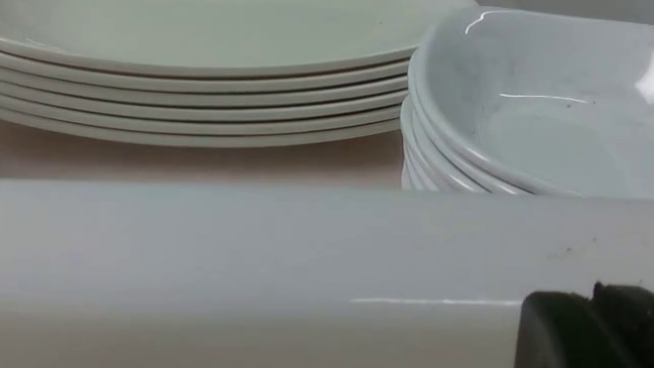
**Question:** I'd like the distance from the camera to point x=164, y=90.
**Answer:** About 13.0 in from the camera.

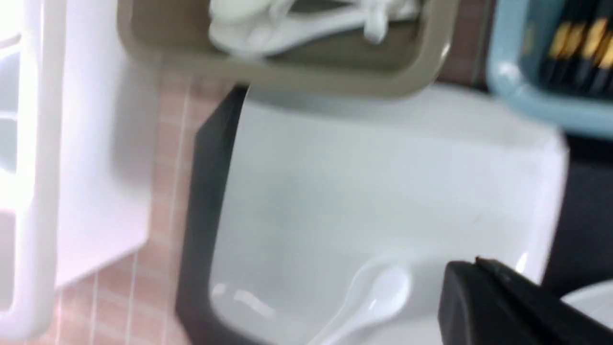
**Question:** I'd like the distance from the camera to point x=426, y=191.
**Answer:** About 12.3 in from the camera.

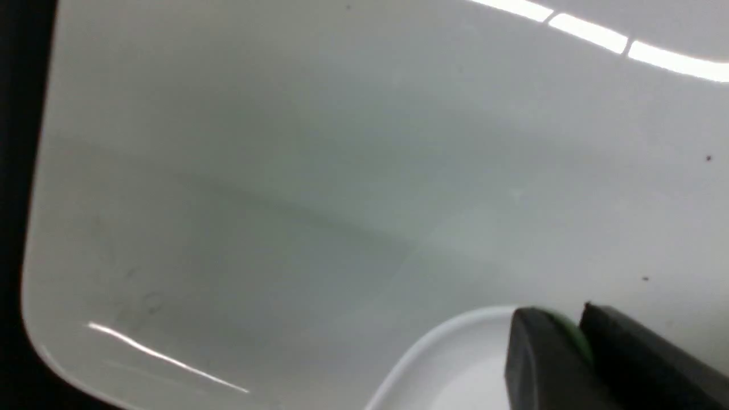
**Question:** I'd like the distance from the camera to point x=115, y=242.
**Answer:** About 7.0 in from the camera.

